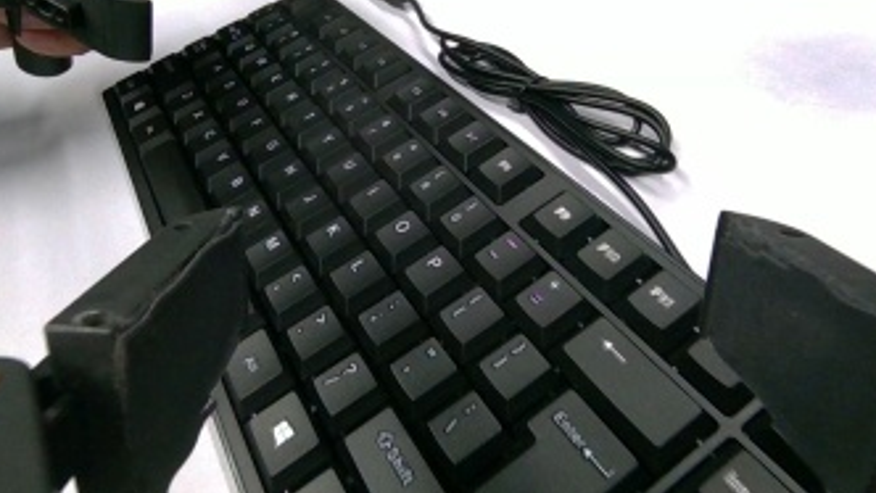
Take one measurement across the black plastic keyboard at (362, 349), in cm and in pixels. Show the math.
True size ≈ 12.8 cm
Opposite edges: (219, 423), (617, 218)
Size in the image = √((617 - 219)² + (423 - 218)²) = 448 px
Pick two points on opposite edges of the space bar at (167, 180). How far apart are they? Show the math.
True size ≈ 1.7 cm
Opposite edges: (152, 187), (191, 171)
Size in the image = √((191 - 152)² + (187 - 171)²) = 42 px
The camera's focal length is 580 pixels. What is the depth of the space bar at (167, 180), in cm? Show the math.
Distance from the camera = focal length · true size / size in the image = 580 · 1.7 / 42 = 23.5 cm
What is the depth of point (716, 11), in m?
0.263
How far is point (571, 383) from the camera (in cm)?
14.2
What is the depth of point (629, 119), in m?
0.222
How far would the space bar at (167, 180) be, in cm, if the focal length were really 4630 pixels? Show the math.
Distance from the camera = focal length · true size / size in the image = 4630 · 1.7 / 42 = 187.4 cm
